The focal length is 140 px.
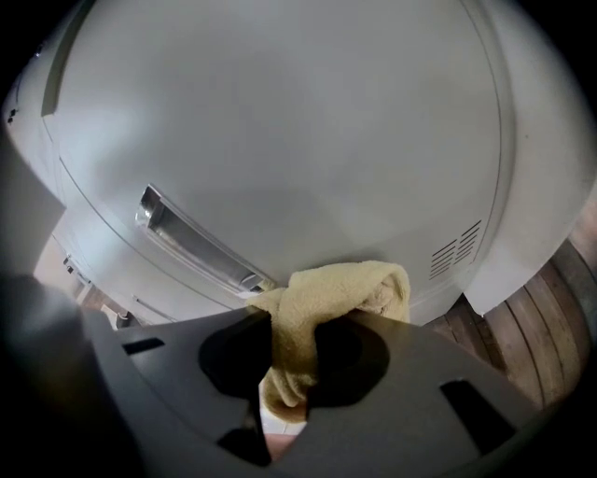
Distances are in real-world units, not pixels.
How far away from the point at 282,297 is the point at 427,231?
4.56 inches

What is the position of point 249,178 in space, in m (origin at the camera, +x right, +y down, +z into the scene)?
(-0.023, -0.027, 0.060)

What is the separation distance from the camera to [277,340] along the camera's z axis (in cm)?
7.8

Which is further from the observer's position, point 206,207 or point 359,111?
point 206,207

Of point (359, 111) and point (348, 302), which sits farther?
point (348, 302)

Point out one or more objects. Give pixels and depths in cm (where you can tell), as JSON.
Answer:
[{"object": "door", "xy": [307, 140], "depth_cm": 5.2}, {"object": "metal recessed handle", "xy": [196, 244]}, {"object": "cloth", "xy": [340, 293], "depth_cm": 7.5}]

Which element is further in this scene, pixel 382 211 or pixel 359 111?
pixel 382 211

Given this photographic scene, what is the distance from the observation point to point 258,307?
8.7 cm

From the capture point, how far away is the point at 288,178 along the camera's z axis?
6.2 centimetres

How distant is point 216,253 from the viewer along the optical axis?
3.65 inches

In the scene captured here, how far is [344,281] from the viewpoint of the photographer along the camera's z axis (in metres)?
0.078

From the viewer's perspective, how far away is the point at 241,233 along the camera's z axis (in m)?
0.079

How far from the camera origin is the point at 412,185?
0.208 feet

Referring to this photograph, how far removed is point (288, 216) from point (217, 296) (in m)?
0.120

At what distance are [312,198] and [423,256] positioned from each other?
0.377 feet

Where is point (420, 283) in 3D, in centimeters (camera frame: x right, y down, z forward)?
(14.2, 5.5, 13.1)

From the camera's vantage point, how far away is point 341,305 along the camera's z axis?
0.073 meters

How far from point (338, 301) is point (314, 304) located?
1.3 centimetres
